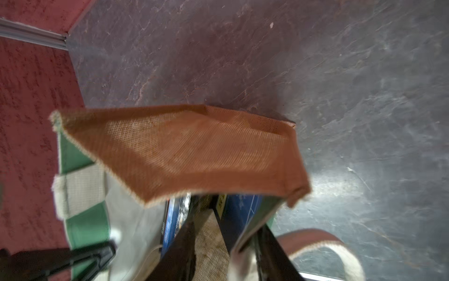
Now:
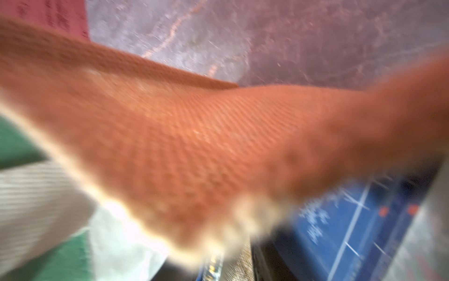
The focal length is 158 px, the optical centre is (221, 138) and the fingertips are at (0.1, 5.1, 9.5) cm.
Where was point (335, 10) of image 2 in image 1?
[223, 63]
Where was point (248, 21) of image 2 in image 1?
[182, 78]
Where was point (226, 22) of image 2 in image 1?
[170, 81]
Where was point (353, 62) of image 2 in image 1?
[241, 89]
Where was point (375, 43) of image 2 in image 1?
[247, 77]
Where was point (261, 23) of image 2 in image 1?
[189, 78]
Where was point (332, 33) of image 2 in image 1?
[226, 75]
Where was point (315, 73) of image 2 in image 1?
[226, 100]
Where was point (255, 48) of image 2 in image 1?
[190, 93]
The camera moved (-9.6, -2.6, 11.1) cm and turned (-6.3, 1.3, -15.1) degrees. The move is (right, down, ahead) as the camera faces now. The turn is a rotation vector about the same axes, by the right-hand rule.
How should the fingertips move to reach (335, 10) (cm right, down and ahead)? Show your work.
In image 1: (223, 63)
Lens distortion: small
With the camera's turn undone = (223, 63) rotated by (6.3, -1.3, 15.1) degrees = (242, 44)
Parallax in x = 242 − 335 = -93 px
Pixels from centre = 242 − 221 = 21 px
Depth = (focal length × move right − pixels from centre × move ahead) ÷ parallax = (158 × (-9.6) − 21 × 11.1) ÷ (-93) = (-1516.8 − 233.1) ÷ (-93) = -1749.9 ÷ (-93) = 18.8 cm
Right of the camera ≈ 13.6 cm
Down from the camera ≈ -14.2 cm
From the fingertips = (right, down, depth) − fingertips = (13.6, -14.2, 18.8) − (0.1, 5.1, 9.5) = (13.5, -19.3, 9.3) cm
Between the fingers? no
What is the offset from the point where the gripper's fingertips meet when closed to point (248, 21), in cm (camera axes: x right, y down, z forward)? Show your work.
In image 1: (182, 78)
Lens distortion: small
With the camera's turn undone = (182, 78) rotated by (6.3, -1.3, 15.1) degrees = (196, 48)
Parallax in x = 196 − 248 = -52 px
Pixels from centre = 196 − 221 = -25 px
Depth = (focal length × move right − pixels from centre × move ahead) ÷ parallax = (158 × (-9.6) − (-25) × 11.1) ÷ (-52) = (-1516.8 − (-277.5)) ÷ (-52) = -1239.3 ÷ (-52) = 23.8 cm
Right of the camera ≈ 4.1 cm
Down from the camera ≈ -16.4 cm
From the fingertips = (right, down, depth) − fingertips = (4.1, -16.4, 23.8) − (0.1, 5.1, 9.5) = (4.0, -21.5, 14.3) cm
Between the fingers? no
